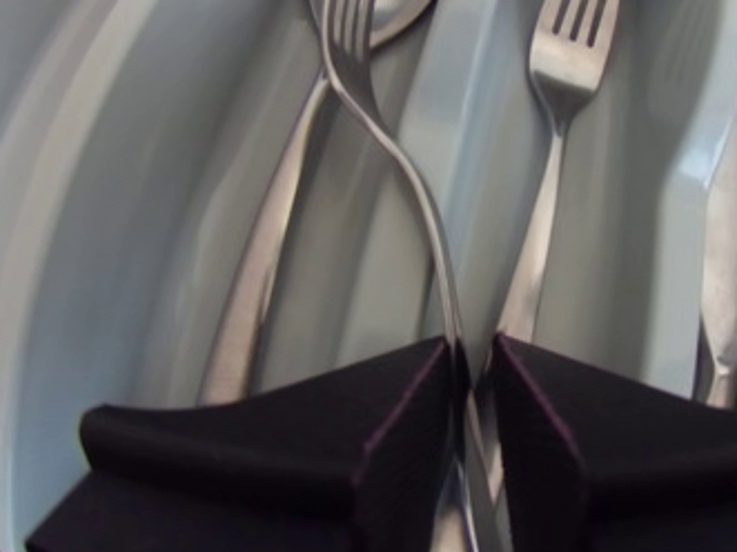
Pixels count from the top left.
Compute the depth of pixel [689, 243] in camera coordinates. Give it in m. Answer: The distance between the lens and pixel [689, 243] is 0.101 m.
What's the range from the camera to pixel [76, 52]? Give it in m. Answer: The range from the camera to pixel [76, 52] is 0.141 m.
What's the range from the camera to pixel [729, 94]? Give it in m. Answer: Measured from the camera, pixel [729, 94] is 0.095 m away.
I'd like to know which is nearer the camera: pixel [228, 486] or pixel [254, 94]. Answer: Looking at pixel [228, 486] and pixel [254, 94], what sits nearer the lens is pixel [228, 486].
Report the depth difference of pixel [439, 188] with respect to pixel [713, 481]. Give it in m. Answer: From the viewpoint, pixel [439, 188] is farther than pixel [713, 481] by approximately 0.058 m.
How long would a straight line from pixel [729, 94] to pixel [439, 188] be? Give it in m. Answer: The distance from pixel [729, 94] to pixel [439, 188] is 0.079 m.
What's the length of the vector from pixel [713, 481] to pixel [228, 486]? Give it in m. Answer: Pixel [713, 481] and pixel [228, 486] sit about 0.046 m from each other.
